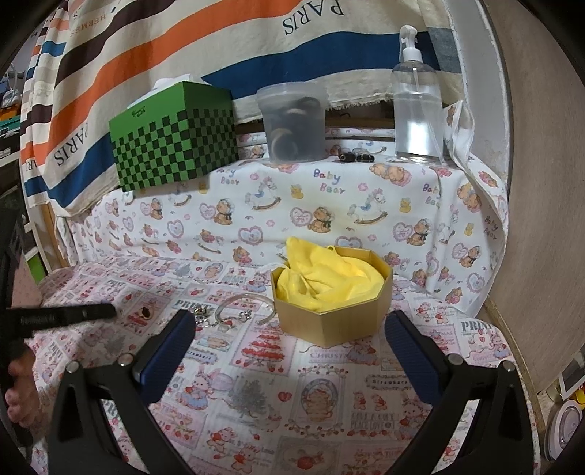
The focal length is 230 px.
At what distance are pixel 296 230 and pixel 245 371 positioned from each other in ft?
0.60

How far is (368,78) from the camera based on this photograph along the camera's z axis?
232mm

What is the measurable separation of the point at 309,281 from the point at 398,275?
0.13 meters

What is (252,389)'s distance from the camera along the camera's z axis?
152 mm

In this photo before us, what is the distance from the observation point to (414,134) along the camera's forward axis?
0.24 m

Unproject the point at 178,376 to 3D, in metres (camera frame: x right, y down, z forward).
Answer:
(-0.102, 0.117, 0.159)

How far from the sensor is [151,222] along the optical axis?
0.33m

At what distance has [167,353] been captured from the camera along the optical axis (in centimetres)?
7.0

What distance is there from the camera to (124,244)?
383 mm

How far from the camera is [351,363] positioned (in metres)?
0.17

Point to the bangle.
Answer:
(242, 308)

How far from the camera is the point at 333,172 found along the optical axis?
24.3 cm

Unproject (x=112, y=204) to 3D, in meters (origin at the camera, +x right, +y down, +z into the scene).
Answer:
(-0.361, -0.085, 0.342)

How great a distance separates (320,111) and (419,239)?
209mm

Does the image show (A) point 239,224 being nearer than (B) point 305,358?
No

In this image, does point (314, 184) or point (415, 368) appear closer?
point (415, 368)

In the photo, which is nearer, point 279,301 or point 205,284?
point 279,301

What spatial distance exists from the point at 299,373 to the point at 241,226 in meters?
0.20
